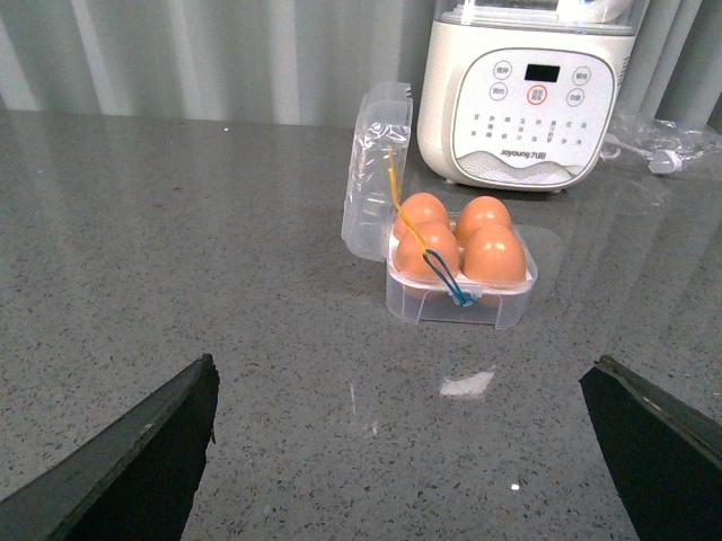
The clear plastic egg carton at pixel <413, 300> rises 3 cm from the work surface.
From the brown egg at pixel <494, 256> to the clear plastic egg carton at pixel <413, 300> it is 6 cm.
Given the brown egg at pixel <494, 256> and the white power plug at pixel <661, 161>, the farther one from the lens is the white power plug.
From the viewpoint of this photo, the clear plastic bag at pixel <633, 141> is 64 cm away.
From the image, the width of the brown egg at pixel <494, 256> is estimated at 4 cm.
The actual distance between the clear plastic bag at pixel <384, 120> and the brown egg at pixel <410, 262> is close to 9 cm.
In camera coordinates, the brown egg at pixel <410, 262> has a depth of 29 cm.
